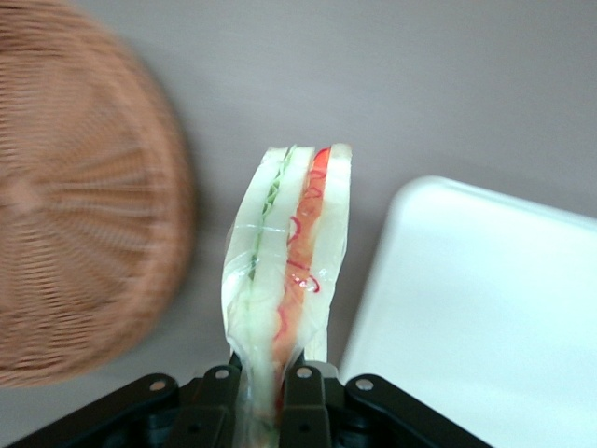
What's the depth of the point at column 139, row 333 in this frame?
About 0.267 meters.
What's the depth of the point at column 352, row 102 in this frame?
About 0.284 meters.
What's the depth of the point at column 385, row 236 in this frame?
About 0.305 meters.
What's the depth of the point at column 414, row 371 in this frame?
About 0.328 meters.
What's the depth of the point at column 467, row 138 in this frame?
About 0.288 meters.
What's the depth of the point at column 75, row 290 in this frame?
About 0.303 meters.
